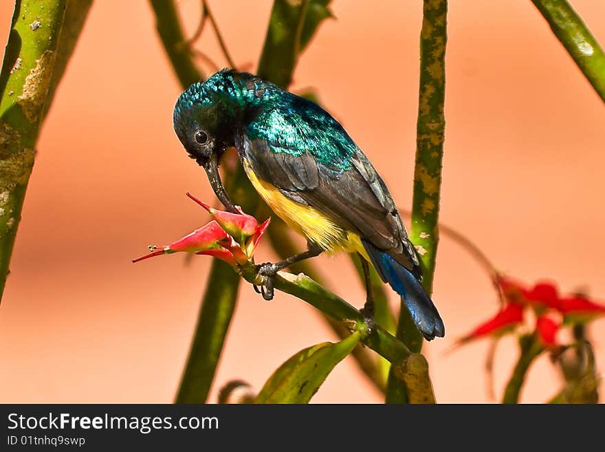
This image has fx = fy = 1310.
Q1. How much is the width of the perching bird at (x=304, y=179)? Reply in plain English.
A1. Width-wise, the perching bird at (x=304, y=179) comes in at 0.04 meters.

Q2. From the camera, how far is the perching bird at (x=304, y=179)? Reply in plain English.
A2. The perching bird at (x=304, y=179) is at a depth of 0.34 meters.

